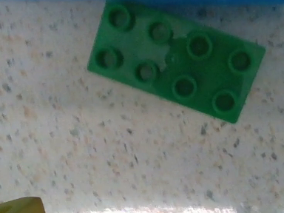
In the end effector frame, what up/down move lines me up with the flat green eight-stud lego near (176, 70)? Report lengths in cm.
up by 3.4 cm
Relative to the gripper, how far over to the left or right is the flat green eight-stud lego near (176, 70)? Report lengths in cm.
right by 0.1 cm
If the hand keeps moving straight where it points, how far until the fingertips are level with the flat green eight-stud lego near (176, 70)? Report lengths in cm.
3.8 cm
